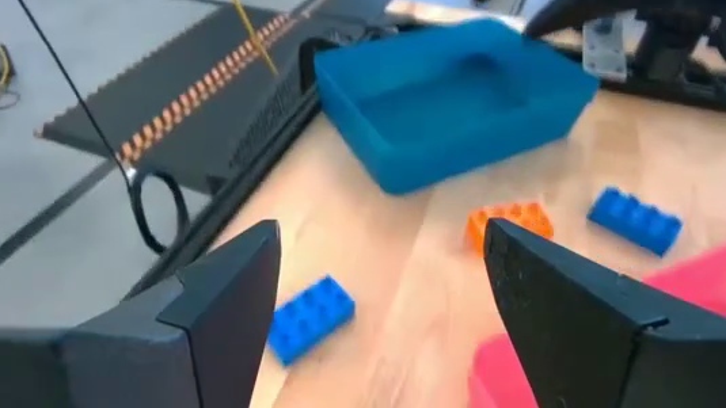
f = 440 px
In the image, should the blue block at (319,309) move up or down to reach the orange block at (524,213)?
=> up
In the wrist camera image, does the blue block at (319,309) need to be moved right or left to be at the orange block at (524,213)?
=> right
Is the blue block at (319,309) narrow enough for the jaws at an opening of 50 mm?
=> yes
